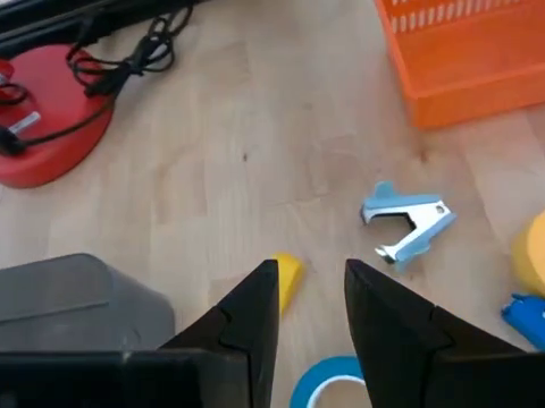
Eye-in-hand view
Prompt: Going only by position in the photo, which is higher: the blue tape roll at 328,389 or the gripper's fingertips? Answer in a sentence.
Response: In the photo, the gripper's fingertips appear higher than the blue tape roll at 328,389.

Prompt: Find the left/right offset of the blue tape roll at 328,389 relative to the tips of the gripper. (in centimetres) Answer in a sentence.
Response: The side offset from the fingertips to the blue tape roll at 328,389 works out to 2.0 centimetres to the right.

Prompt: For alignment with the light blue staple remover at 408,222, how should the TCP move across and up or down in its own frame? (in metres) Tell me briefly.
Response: It's 0.075 metres to the right and 0.035 metres down.

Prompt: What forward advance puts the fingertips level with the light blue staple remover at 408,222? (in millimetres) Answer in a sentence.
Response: The approach-axis offset between the TCP and the light blue staple remover at 408,222 is 124 millimetres.

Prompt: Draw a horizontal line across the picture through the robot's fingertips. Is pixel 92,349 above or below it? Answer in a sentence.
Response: In the picture, pixel 92,349 is below the robot's fingertips.

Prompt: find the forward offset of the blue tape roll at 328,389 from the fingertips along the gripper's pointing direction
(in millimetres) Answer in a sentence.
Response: Ignoring sideways offset, the blue tape roll at 328,389 is ahead of the fingertips along the gripper's pointing direction by 68 millimetres.

